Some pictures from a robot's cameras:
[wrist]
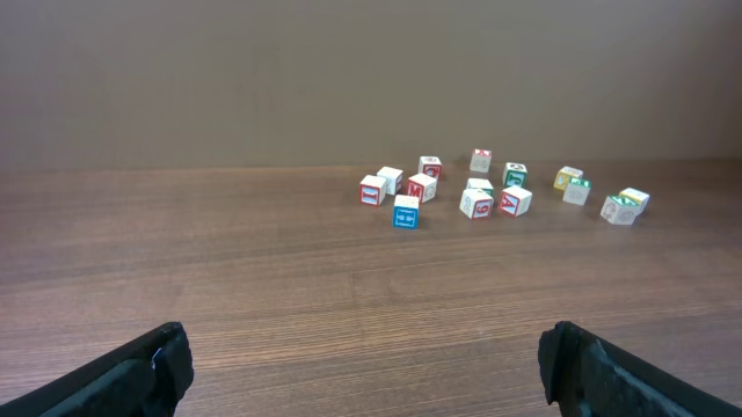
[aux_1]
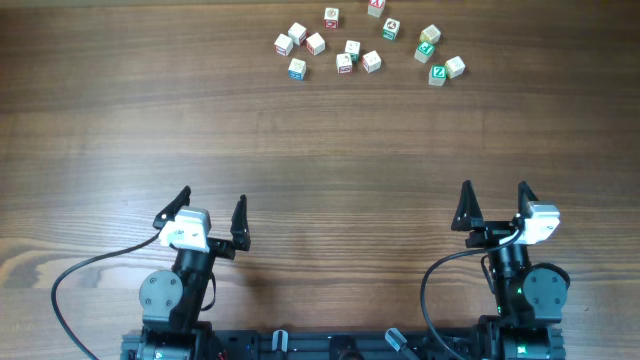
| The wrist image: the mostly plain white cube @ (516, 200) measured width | 0.041 meters |
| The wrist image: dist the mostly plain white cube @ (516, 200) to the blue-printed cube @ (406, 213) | 0.160 meters |
